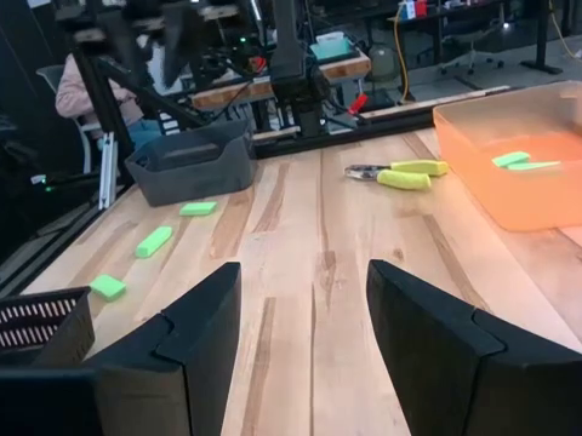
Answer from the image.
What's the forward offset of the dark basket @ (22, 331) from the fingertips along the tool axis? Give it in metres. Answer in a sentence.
Depth-wise, along the approach, the dark basket @ (22, 331) lies in front of the fingers by 0.212 m.

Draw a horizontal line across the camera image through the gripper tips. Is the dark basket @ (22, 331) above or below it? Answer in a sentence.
In the camera image, the dark basket @ (22, 331) is below the gripper tips.

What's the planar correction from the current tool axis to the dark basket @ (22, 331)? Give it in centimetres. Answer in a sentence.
The alignment correction needed for the dark basket @ (22, 331) in the tool frame is 24.9 cm to the left and 17.3 cm down.

